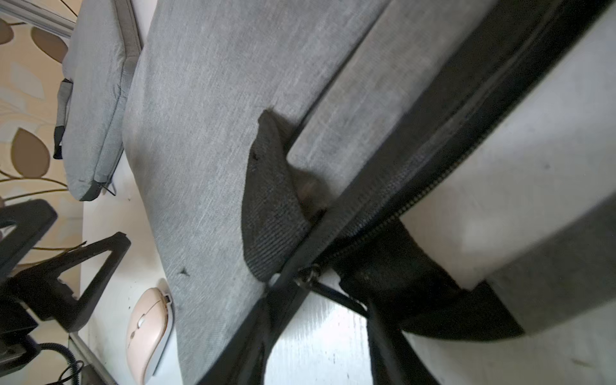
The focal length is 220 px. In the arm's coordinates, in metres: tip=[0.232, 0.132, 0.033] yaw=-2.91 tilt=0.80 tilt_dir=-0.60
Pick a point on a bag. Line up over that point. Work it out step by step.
Bag: at (537, 303)
Where the gripper would land: (309, 313)
Gap right in the image ≈ 0.075 m
Gap up in the image ≈ 0.014 m
Image right, in the arm's axes = (cos(yaw), sin(yaw)) = (cos(-2.91), sin(-2.91)) = (-0.973, -0.230)
Image up, in the arm's axes = (-sin(yaw), cos(yaw)) = (0.230, -0.973)
Move = gap right × image right + gap up × image up = 0.075 × (-0.973, -0.230) + 0.014 × (0.230, -0.973) = (-0.070, -0.031) m
Goal = tip + move = (0.232, 0.132) + (-0.070, -0.031) = (0.162, 0.101) m
Distance to move = √((-0.070)² + (-0.031)²) = 0.077 m
Lined up to begin with (within 0.02 m)? 0.077 ≥ 0.02, so no
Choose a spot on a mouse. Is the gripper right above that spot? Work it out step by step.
Mouse: at (150, 322)
Where the gripper would land: (309, 313)
Gap right in the image ≈ -0.230 m
Gap up in the image ≈ -0.073 m
Image right, in the arm's axes = (cos(yaw), sin(yaw)) = (cos(-2.91), sin(-2.91)) = (-0.973, -0.230)
Image up, in the arm's axes = (-sin(yaw), cos(yaw)) = (0.230, -0.973)
Move = gap right × image right + gap up × image up = -0.230 × (-0.973, -0.230) + (-0.073) × (0.230, -0.973) = (0.207, 0.124) m
Goal = tip + move = (0.232, 0.132) + (0.207, 0.124) = (0.439, 0.256) m
Distance to move = √(0.207² + 0.124²) = 0.241 m
Lined up (within 0.02 m)? 0.241 ≥ 0.02, so no
